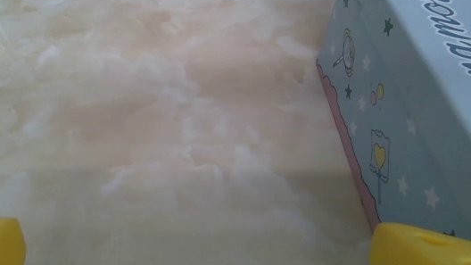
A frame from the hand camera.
the box at (x=414, y=72) lateral side vs the fingertips:
right
the box at (x=414, y=72) vert. offset from the gripper axis, wrist cam:
0.033 meters up
the box at (x=414, y=72) approach depth from the gripper tips:
0.039 meters
